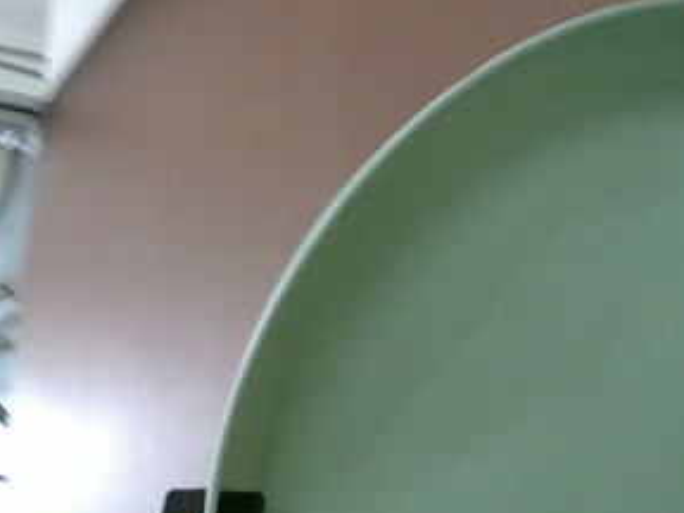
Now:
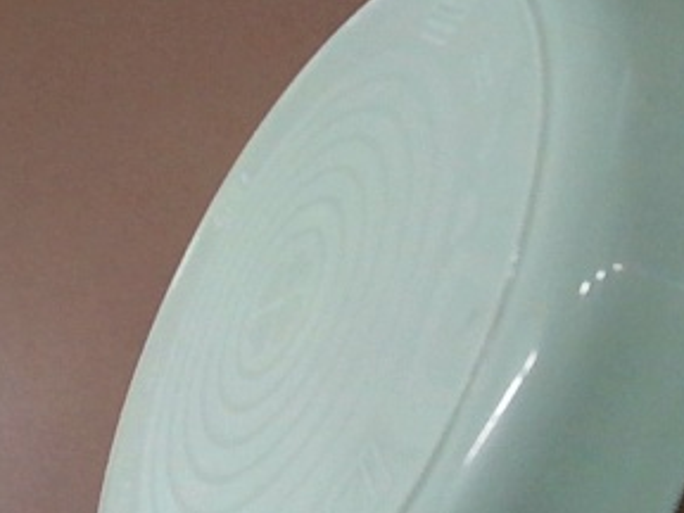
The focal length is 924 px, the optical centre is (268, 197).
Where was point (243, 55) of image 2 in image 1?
out of view
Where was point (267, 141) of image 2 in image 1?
out of view
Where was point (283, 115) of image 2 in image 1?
out of view
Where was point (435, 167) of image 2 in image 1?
out of view
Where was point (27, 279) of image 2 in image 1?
out of view
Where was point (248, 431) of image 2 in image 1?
out of view
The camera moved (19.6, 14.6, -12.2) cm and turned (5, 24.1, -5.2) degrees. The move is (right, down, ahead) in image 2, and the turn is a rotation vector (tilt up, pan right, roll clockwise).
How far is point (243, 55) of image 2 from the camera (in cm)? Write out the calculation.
Match in image 1: out of view, so can't triangulate
Depth by eye ≈ 30.0 cm
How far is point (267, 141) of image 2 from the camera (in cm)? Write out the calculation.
Match in image 1: out of view, so can't triangulate
Depth by eye ≈ 21.7 cm
